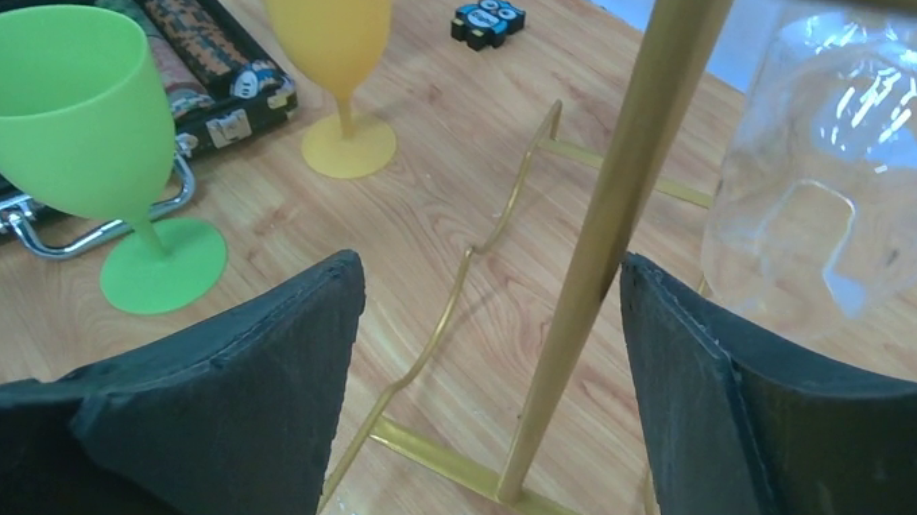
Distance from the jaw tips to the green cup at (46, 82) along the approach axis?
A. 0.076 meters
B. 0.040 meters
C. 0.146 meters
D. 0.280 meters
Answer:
C
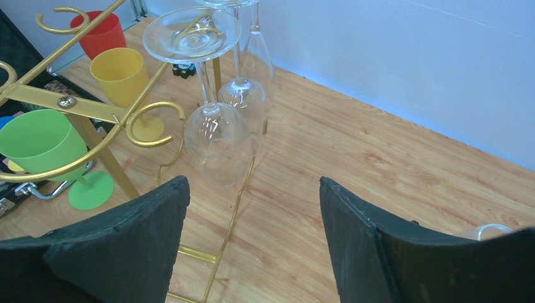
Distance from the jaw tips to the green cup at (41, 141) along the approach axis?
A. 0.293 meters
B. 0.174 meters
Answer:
B
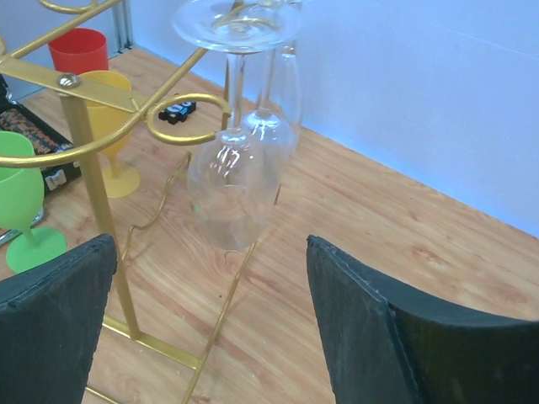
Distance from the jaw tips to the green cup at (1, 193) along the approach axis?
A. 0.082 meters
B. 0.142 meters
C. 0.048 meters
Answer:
B
